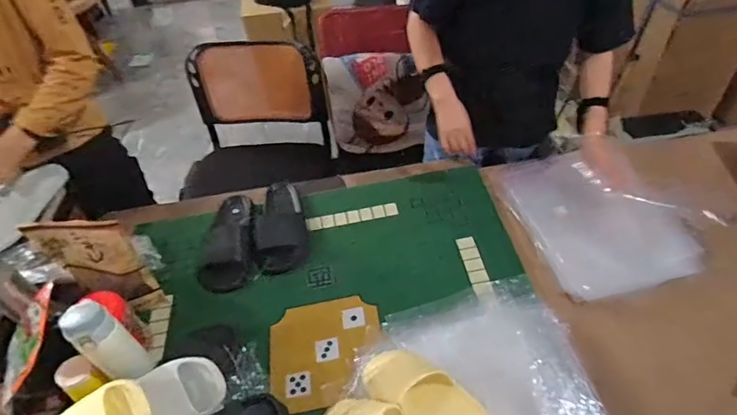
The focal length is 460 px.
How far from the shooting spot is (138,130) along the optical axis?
2304 mm

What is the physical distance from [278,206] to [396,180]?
0.28m

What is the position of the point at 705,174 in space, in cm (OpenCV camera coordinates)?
(81.9, -8.0, 105.4)

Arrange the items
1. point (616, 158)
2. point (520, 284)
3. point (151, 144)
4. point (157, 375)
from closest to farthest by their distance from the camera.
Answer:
point (157, 375) → point (520, 284) → point (616, 158) → point (151, 144)

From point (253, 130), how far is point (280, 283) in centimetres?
134.0

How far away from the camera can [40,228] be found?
0.84 meters

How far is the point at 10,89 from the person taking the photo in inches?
39.03

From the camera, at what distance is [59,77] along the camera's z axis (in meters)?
1.00

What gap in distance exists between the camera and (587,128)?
100.5 centimetres

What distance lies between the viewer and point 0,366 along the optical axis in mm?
834

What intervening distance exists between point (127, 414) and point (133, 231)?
498 mm

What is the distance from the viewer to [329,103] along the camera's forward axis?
1.51m

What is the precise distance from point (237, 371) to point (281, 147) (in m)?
0.96

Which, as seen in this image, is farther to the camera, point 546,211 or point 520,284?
point 546,211

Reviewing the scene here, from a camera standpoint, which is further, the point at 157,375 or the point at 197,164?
the point at 197,164

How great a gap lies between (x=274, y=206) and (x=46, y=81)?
51.1cm

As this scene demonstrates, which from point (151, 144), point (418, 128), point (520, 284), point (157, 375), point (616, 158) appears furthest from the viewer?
point (151, 144)

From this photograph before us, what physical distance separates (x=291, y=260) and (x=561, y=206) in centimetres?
61.2

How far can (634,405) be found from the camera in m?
0.78

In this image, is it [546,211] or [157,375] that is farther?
[546,211]

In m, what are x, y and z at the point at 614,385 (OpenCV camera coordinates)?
(0.451, 0.326, 0.800)

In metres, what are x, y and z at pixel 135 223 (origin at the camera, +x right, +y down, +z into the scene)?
(-0.517, 0.037, 1.075)

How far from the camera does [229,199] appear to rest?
1.11 metres
